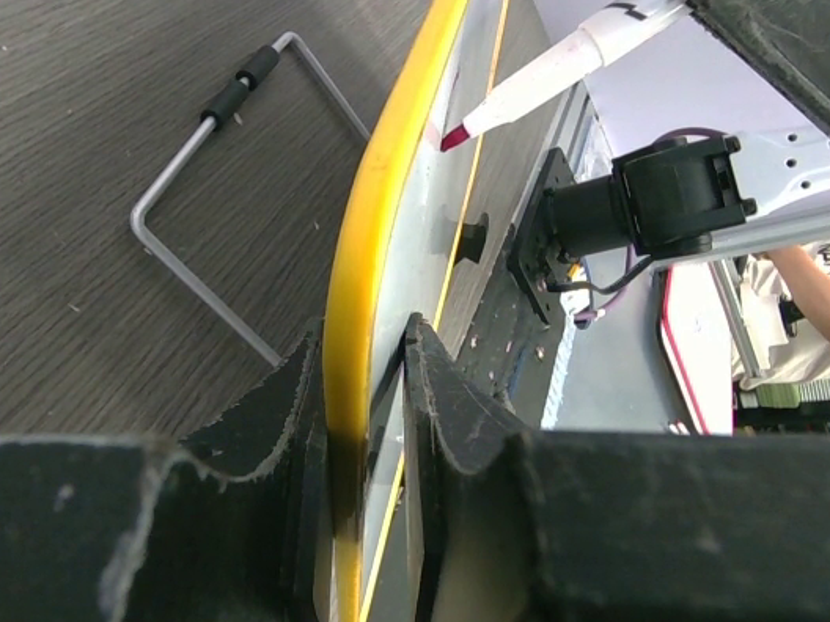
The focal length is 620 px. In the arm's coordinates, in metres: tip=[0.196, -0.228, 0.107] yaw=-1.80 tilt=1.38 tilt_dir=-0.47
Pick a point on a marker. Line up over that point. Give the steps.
Marker: pixel (650, 7)
Going straight down, the gripper lands at: (143, 383)
Gap right in the picture ~ -0.009 m, after correcting for the viewing angle (in raw pixels, the point is right of the landing spot)
Gap up in the picture ~ 0.048 m
Picture right, in the arm's axes = (cos(yaw), sin(yaw)) = (cos(-1.80), sin(-1.80)) = (-0.227, -0.974)
Picture up, in the arm's axes = (-sin(yaw), cos(yaw)) = (0.974, -0.227)
Move = gap right * picture right + gap up * picture up = -0.009 * (-0.227, -0.974) + 0.048 * (0.974, -0.227) = (0.049, -0.002) m
Goal = tip + move = (0.196, -0.228) + (0.049, -0.002) = (0.245, -0.230) m
Length of the move = sqrt(0.049**2 + (-0.002)**2) = 0.049 m
Lined up to begin with (within 0.02 m)? 0.049 >= 0.02, so no
